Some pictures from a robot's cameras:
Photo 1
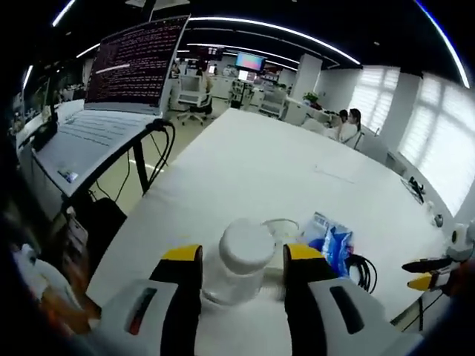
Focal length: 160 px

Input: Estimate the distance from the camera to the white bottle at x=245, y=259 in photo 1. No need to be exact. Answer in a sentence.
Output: From where the picture was taken, the white bottle at x=245, y=259 in photo 1 is about 69 mm away.
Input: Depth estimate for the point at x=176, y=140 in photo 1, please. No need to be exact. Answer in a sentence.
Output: From the lens, the point at x=176, y=140 in photo 1 is about 2151 mm away.
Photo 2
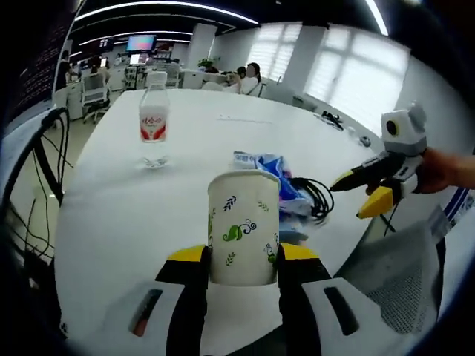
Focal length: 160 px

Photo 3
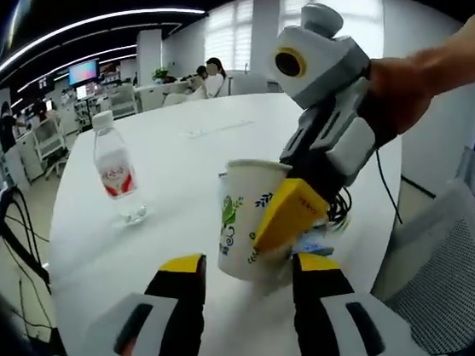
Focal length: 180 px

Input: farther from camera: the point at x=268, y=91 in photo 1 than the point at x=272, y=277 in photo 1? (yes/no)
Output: yes
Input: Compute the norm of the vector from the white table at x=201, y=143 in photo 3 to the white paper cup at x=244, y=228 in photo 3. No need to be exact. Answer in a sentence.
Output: A straight line from the white table at x=201, y=143 in photo 3 to the white paper cup at x=244, y=228 in photo 3 would be 438 mm long.
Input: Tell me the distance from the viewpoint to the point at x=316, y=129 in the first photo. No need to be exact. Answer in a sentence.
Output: The image puts the point at x=316, y=129 in the first photo at a depth of 2166 mm.
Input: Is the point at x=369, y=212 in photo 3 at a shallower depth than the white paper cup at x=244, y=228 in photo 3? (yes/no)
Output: no
